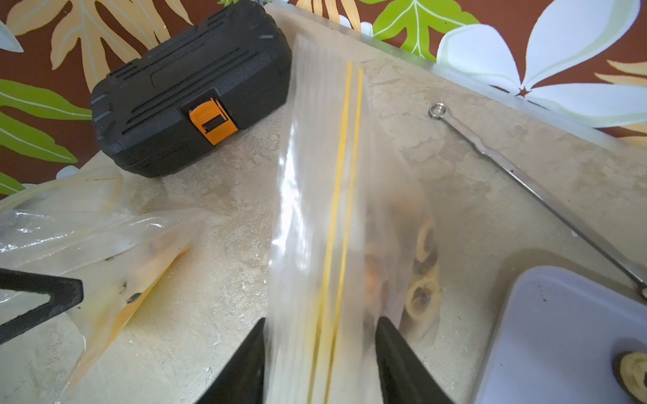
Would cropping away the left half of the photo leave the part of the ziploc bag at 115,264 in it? no
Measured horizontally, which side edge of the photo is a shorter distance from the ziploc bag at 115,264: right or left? left
